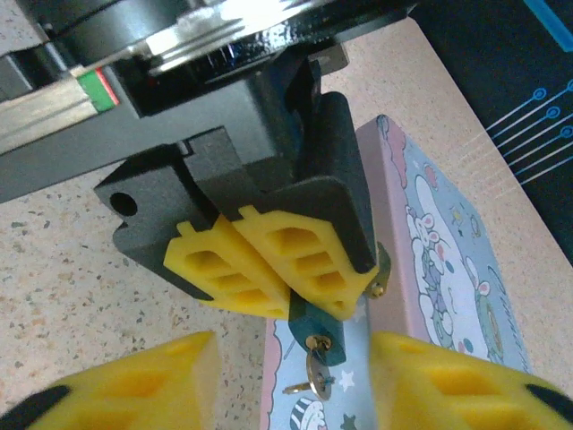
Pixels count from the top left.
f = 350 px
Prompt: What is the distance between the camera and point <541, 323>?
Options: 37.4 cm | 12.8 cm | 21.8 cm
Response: 37.4 cm

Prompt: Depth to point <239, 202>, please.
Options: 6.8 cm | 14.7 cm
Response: 6.8 cm

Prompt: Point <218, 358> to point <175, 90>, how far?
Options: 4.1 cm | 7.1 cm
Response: 7.1 cm

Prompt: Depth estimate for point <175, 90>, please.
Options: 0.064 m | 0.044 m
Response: 0.064 m

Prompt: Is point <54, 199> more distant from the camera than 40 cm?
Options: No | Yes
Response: No

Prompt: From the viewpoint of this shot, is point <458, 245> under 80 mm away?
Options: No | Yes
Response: No

